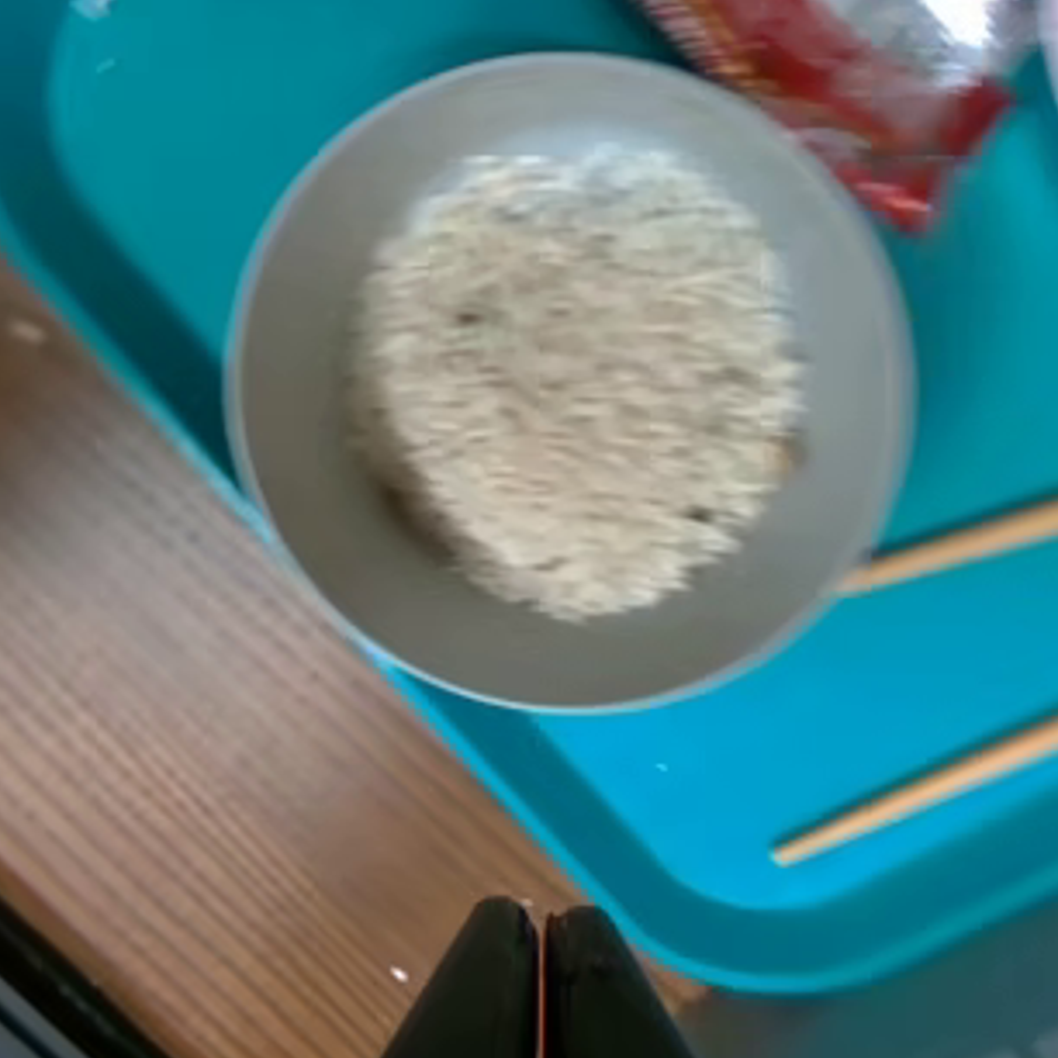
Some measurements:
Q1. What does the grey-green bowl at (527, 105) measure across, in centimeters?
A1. It's about 12.0 centimeters across.

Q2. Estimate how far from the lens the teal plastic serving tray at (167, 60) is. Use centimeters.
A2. Maybe 22.6 centimeters.

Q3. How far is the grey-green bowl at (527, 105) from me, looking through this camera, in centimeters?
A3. It's about 21.2 centimeters away.

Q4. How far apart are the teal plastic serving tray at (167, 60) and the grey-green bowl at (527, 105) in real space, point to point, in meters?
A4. I get 0.076 meters.

